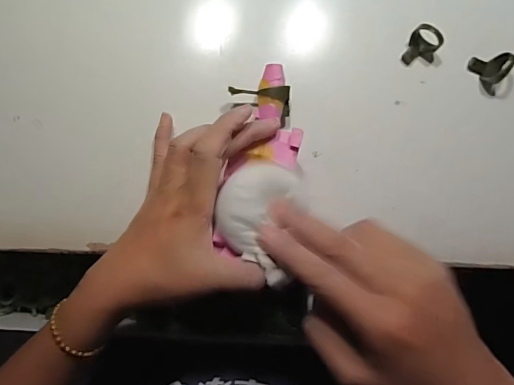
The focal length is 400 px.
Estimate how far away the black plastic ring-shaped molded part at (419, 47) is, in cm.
32.1
